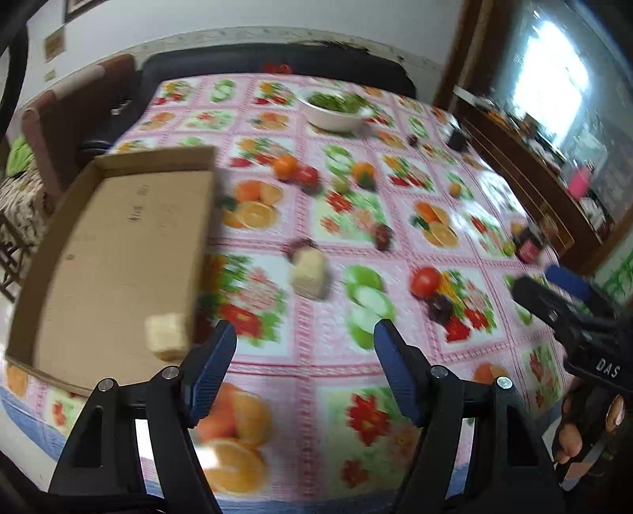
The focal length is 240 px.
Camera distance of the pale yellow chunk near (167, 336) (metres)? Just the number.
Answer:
0.143
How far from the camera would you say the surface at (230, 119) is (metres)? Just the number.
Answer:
0.405
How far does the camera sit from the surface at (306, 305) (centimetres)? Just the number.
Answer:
20.9
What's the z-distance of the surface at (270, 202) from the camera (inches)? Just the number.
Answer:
11.1
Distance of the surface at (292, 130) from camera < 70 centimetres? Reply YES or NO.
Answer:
YES.
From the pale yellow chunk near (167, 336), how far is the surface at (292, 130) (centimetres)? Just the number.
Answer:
39.3
